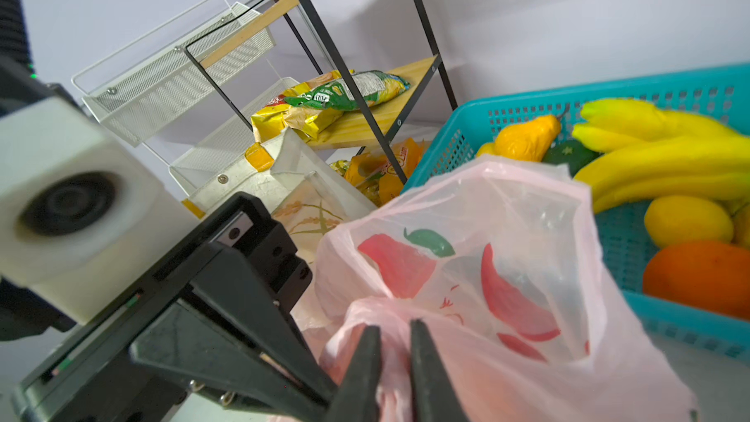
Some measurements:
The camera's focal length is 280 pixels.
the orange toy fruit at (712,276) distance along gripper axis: 9 centimetres.
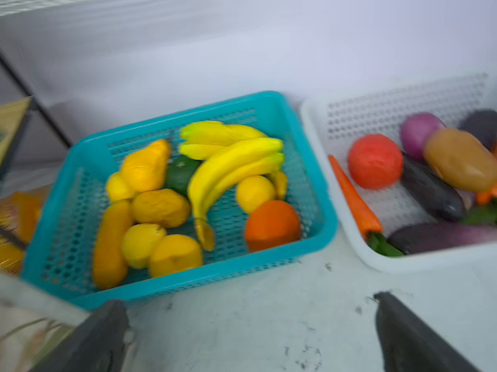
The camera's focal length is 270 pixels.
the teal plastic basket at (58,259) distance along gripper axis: 19 centimetres.
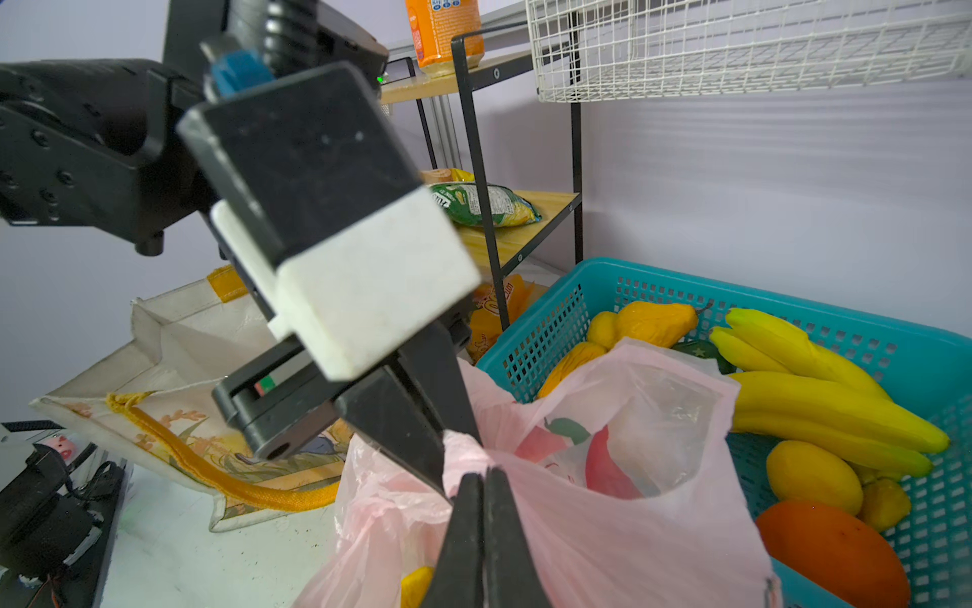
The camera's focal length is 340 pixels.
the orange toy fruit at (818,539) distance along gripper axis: 7 centimetres.
